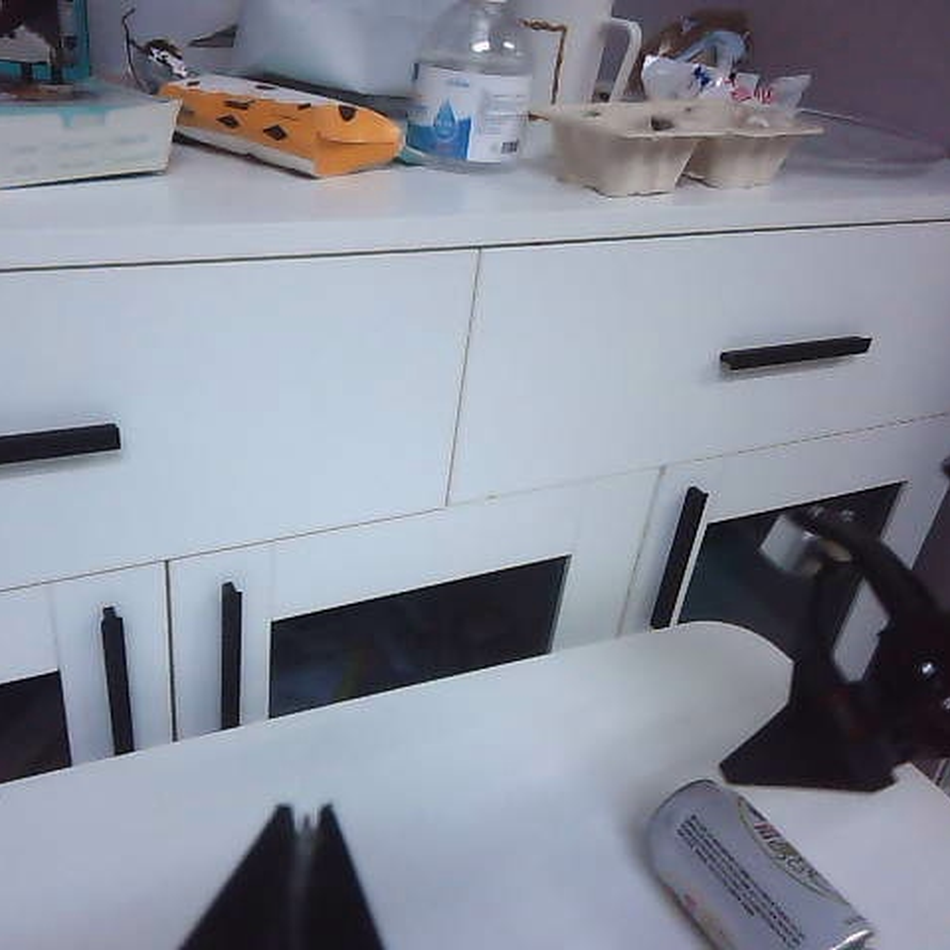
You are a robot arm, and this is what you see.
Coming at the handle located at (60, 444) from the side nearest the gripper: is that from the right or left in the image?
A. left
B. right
B
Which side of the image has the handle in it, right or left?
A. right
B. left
B
